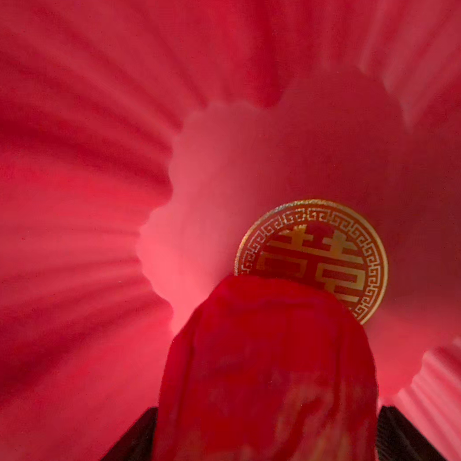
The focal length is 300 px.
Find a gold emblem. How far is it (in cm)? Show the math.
Position in the image: (311, 242)
Opposite edges: (252, 225), (387, 278)
Size in the image = sqrt((387 - 252)^2 + (278 - 225)^2) = 145 px
True size ≈ 5.6 cm
Depth = focal length * true size / size in the image = 300 * 5.6 / 145 = 11.6 cm
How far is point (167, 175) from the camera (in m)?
0.110
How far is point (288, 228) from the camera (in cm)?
11.3
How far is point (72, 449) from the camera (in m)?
0.117
